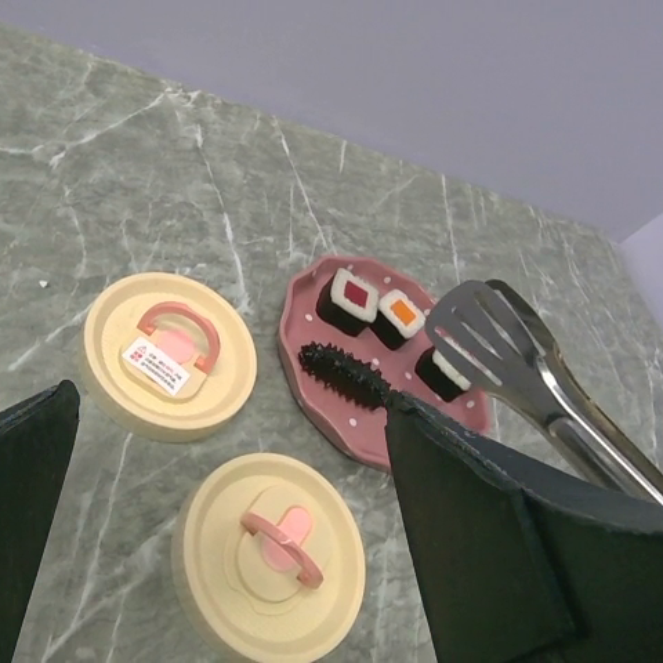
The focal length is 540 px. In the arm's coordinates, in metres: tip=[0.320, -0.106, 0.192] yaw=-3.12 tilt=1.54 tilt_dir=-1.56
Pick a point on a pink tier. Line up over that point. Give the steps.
Pink tier: pixel (355, 428)
Going straight down, the gripper lands at: (89, 557)
Offset right in the image ≈ 0.167 m
Offset up in the image ≈ 0.106 m
Image right, in the arm's axes = (cos(yaw), sin(yaw)) = (cos(-3.12), sin(-3.12)) = (-1.000, -0.022)
Image up, in the arm's axes = (-sin(yaw), cos(yaw)) = (0.022, -1.000)
Move = offset right · image right + offset up · image up = 0.167 · (-1.000, -0.022) + 0.106 · (0.022, -1.000) = (-0.165, -0.110) m
Target = tip + move = (0.320, -0.106) + (-0.165, -0.110) = (0.155, -0.216) m
Length of the move = √((-0.165)² + (-0.110)²) = 0.198 m
Lined up before the move (within 0.02 m)? 0.198 ≥ 0.02, so no
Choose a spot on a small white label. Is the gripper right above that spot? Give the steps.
Small white label: pixel (144, 355)
Going straight down, the gripper lands at: (89, 557)
Offset right in the image ≈ 0.006 m
Offset up in the image ≈ 0.114 m
Image right, in the arm's axes = (cos(yaw), sin(yaw)) = (cos(-3.12), sin(-3.12)) = (-1.000, -0.022)
Image up, in the arm's axes = (-sin(yaw), cos(yaw)) = (0.022, -1.000)
Move = offset right · image right + offset up · image up = 0.006 · (-1.000, -0.022) + 0.114 · (0.022, -1.000) = (-0.003, -0.114) m
Target = tip + move = (0.320, -0.106) + (-0.003, -0.114) = (0.317, -0.220) m
Length of the move = √((-0.003)² + (-0.114)²) = 0.114 m
Lined up (within 0.02 m)? 0.114 ≥ 0.02, so no
